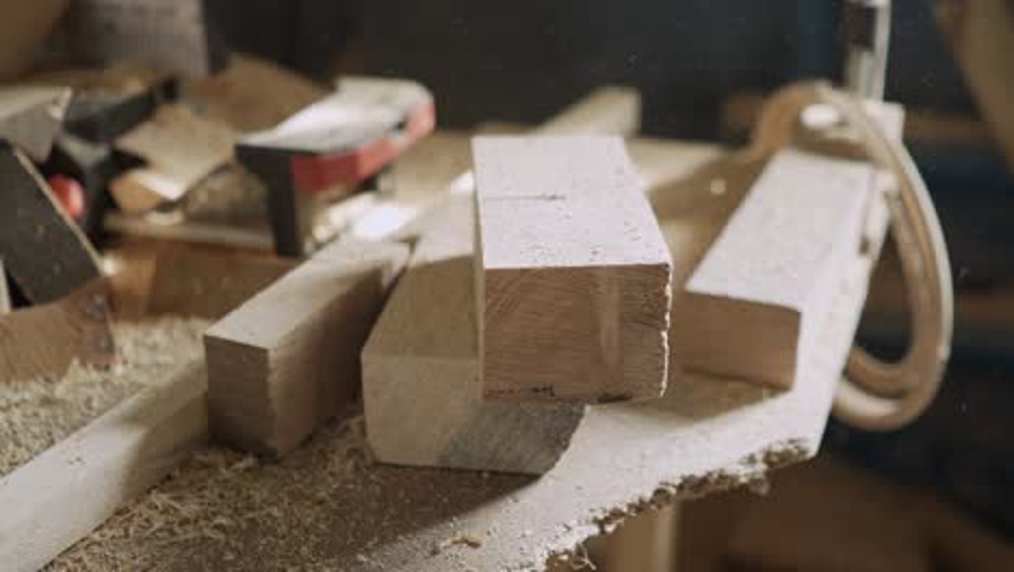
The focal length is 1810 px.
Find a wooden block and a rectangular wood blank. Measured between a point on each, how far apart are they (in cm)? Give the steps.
Wooden block: at (449, 371), depth ≈ 105.6 cm
Rectangular wood blank: at (568, 271), depth ≈ 98.1 cm
Difference in the image plane ≈ 8.8 cm
Depth difference = 105.6 - 98.1 = 7.5 cm
Total distance = √(difference in the image plane² + depth difference²) = √(8.8² + 7.5²) = 11.6 cm
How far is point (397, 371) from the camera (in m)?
1.057
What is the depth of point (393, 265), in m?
1.186
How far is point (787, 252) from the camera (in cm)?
122.6
